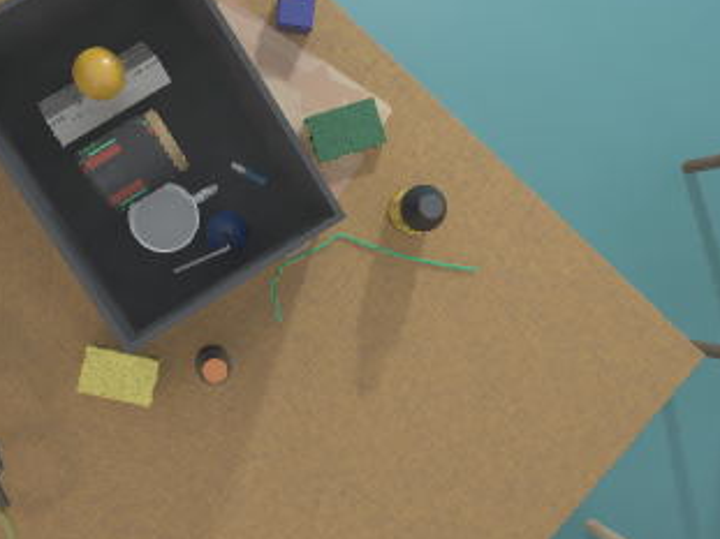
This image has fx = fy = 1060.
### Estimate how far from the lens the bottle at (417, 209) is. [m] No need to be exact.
1.4 meters

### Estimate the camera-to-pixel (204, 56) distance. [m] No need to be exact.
1.4 meters

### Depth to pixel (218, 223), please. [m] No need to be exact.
1.4 meters

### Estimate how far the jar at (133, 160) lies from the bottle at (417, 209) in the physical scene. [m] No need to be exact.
0.4 meters

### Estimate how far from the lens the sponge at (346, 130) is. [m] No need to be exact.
1.4 meters

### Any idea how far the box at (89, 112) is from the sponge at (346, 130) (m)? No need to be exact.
0.3 meters

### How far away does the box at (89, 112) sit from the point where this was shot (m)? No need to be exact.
1.3 meters

